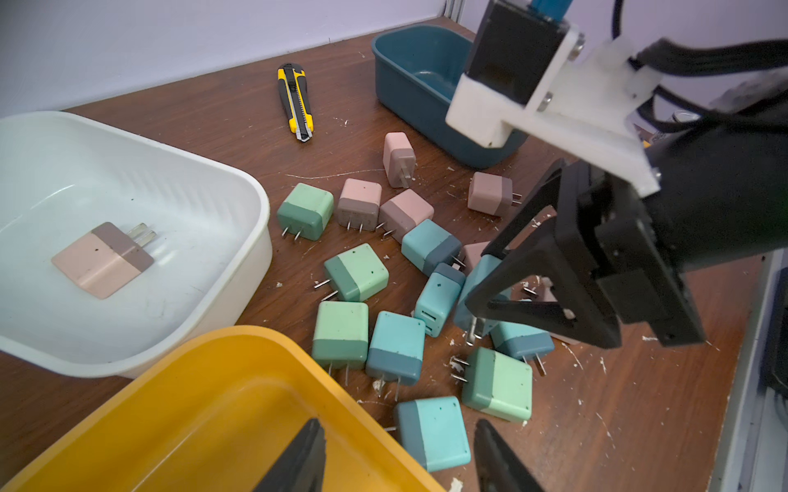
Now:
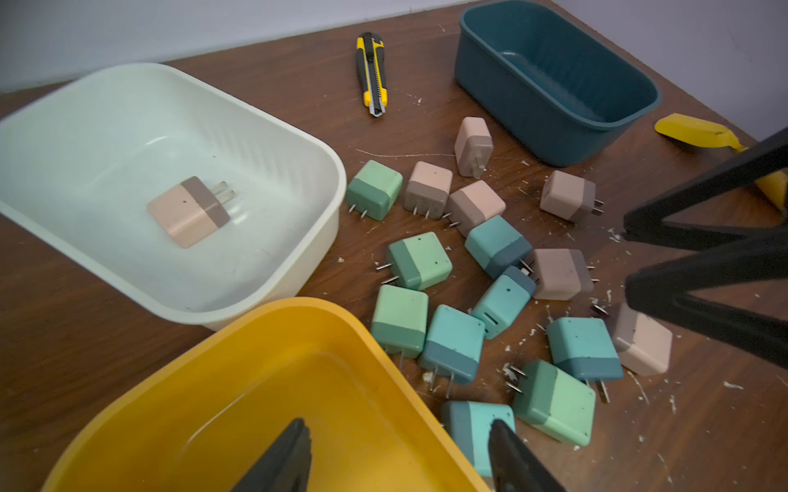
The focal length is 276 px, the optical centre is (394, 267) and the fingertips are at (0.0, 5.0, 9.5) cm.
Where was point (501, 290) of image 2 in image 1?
[432, 286]
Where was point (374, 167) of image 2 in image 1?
[303, 189]
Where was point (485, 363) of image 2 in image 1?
[431, 360]
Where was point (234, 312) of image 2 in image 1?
[153, 355]
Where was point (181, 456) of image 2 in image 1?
out of view
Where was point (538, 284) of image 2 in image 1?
[469, 276]
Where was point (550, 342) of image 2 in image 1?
[488, 328]
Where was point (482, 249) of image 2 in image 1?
[415, 252]
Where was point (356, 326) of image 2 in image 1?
[291, 348]
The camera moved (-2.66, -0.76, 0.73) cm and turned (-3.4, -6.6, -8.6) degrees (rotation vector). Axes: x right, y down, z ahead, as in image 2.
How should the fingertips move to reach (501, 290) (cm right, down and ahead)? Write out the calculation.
Match in image 1: (432, 286)
Lens distortion: small
With the camera's turn undone = (432, 286) rotated by (3.4, 6.6, 8.6) degrees = (463, 278)
Disparity in x = 463 - 501 = -38 px
Pixels from centre = 463 - 394 = 69 px
Depth = (focal length × move right - pixels from centre × move ahead) / disparity = (276 × (-2.66) - 69 × 0.73) / (-38) = (-734.16 - 50.37) / (-38) = -784.53 / (-38) = 20.6 cm
Right of the camera = (x - centre x) × depth / focal length = (501 - 394) × 20.6 / 276 = 8.0 cm
Down from the camera = (y - centre y) × depth / focal length = (290 - 267) × 20.6 / 276 = 1.7 cm
Offset = (right, down, depth) - fingertips = (8.0, 1.7, 20.6) - (0.0, 5.0, 9.5) = (8.0, -3.3, 11.1) cm
Between the fingers? no
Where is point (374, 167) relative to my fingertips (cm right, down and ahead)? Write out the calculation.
Match in image 1: (303, 189)
Lens distortion: small
With the camera's turn undone = (303, 189) rotated by (3.4, 6.6, 8.6) degrees = (349, 163)
Disparity in x = 349 - 374 = -25 px
Pixels from centre = 349 - 394 = -45 px
Depth = (focal length × move right - pixels from centre × move ahead) / disparity = (276 × (-2.66) - (-45) × 0.73) / (-25) = (-734.16 - (-32.85)) / (-25) = -701.31 / (-25) = 28.1 cm
Right of the camera ≈ -2.0 cm
Down from the camera ≈ -9.5 cm
Offset = (right, down, depth) - fingertips = (-2.0, -9.5, 28.1) - (0.0, 5.0, 9.5) = (-2.0, -14.5, 18.6) cm
Between the fingers? no
